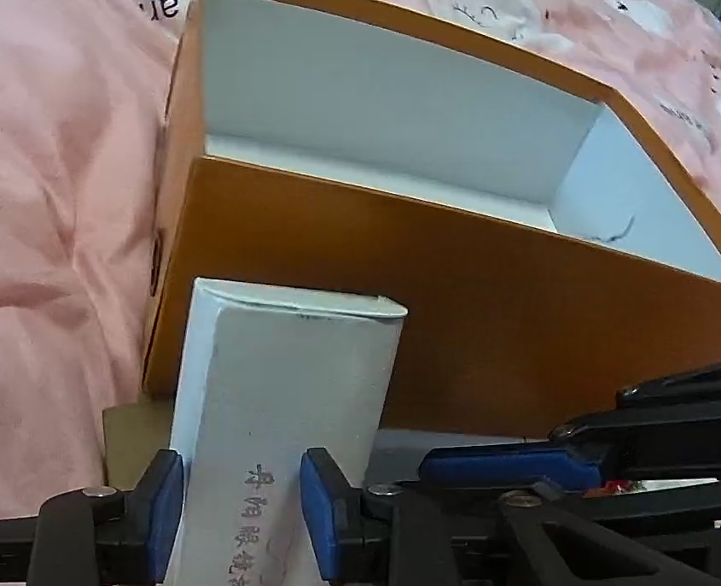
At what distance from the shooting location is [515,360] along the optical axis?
0.268 meters

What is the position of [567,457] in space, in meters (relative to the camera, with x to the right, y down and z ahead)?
(0.059, 0.044, 0.166)

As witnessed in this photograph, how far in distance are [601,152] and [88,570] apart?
0.419 meters

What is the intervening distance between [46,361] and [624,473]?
194 millimetres

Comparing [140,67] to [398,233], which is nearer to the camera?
[398,233]

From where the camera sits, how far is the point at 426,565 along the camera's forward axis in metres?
0.077

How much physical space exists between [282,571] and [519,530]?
85mm

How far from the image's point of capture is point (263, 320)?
0.137m

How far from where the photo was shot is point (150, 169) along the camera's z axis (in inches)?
12.39

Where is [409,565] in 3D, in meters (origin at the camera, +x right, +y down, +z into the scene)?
(0.007, 0.035, 0.077)

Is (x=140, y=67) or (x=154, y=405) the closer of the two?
(x=154, y=405)

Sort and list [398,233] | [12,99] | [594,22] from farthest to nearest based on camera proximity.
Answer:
[594,22] > [12,99] > [398,233]

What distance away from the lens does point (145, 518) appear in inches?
4.00

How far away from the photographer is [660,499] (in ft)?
0.377

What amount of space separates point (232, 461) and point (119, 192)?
203 millimetres

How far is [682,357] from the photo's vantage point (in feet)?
0.938

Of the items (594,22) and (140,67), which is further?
(594,22)

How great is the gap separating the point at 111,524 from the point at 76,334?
0.150 metres

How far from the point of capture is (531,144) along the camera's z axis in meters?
0.452

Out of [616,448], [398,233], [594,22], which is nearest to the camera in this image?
[616,448]

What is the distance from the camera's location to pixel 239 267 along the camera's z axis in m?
0.200

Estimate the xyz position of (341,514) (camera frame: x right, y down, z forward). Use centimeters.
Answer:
(-0.3, 3.9, 10.8)

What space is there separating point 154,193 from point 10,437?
16.4cm
